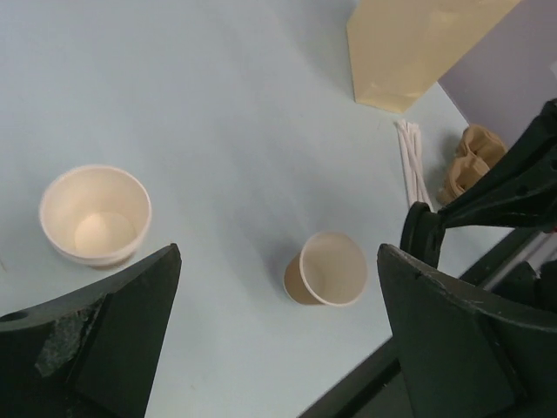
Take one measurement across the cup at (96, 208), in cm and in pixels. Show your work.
Physical span ~ 8.9 cm
Edge pixels: (79, 262), (111, 166)
Span in the image = sqrt((111 - 79)**2 + (262 - 166)**2) = 101 px
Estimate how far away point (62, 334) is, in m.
0.069
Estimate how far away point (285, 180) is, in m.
0.515
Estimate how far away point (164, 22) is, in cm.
54.3
